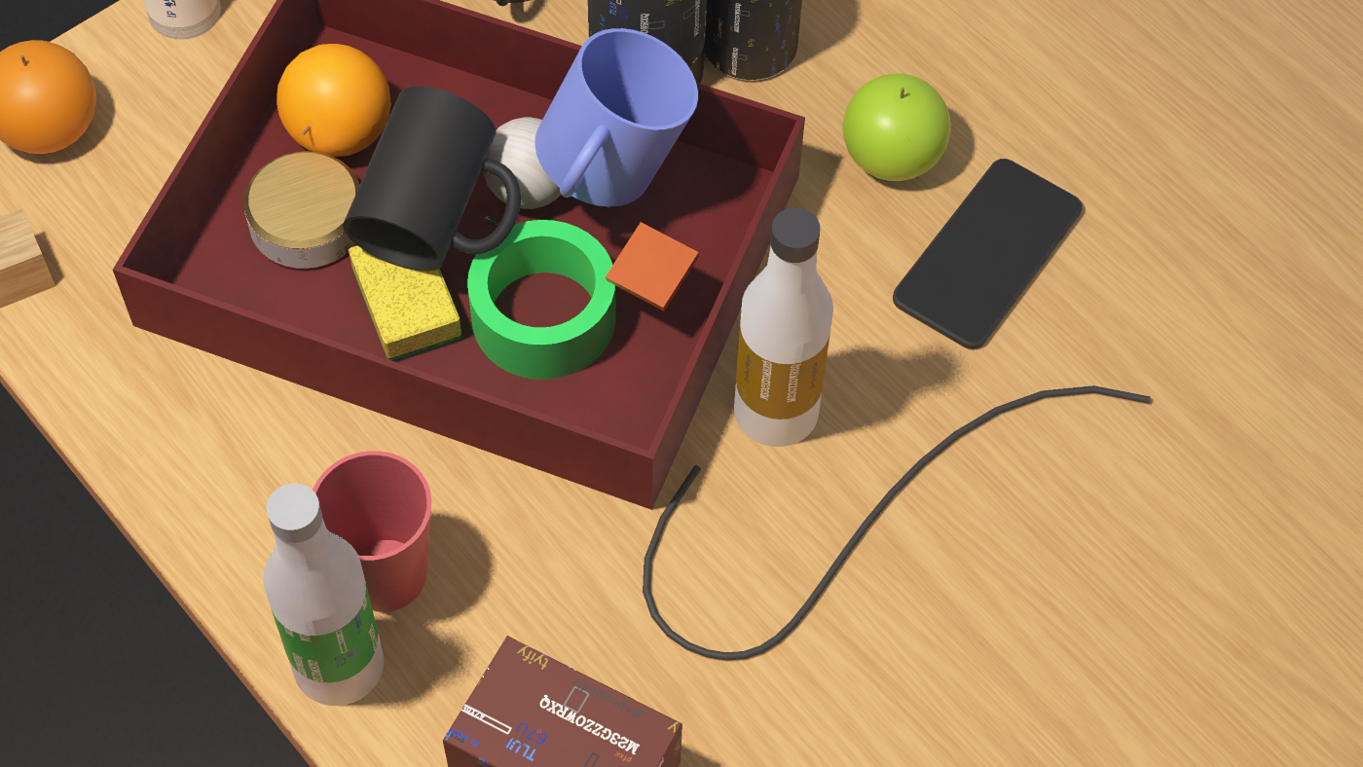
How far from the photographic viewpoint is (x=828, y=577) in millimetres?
1544

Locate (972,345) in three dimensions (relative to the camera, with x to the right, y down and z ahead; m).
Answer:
(0.208, -0.028, 1.635)

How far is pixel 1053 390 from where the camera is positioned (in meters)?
1.62

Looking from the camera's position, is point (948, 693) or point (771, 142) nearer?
point (948, 693)

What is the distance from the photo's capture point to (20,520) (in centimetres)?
234.5

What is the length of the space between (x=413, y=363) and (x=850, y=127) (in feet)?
1.19

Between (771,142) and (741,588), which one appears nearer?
(741,588)

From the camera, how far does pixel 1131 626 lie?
5.038 feet

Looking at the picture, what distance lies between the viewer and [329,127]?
5.427ft

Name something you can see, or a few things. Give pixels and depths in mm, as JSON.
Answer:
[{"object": "cup", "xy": [381, 522], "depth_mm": 1536}, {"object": "tile", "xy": [652, 266], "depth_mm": 1598}]

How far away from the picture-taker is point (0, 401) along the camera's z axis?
2414 millimetres

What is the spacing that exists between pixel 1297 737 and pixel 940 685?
0.770 feet

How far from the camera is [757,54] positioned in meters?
1.73

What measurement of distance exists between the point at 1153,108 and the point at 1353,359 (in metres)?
0.25

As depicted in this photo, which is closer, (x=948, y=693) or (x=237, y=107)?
(x=948, y=693)

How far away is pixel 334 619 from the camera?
1.39m

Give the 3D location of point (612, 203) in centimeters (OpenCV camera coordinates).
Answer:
(-4.9, -12.8, 163.2)

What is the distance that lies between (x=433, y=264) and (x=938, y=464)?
1.249ft
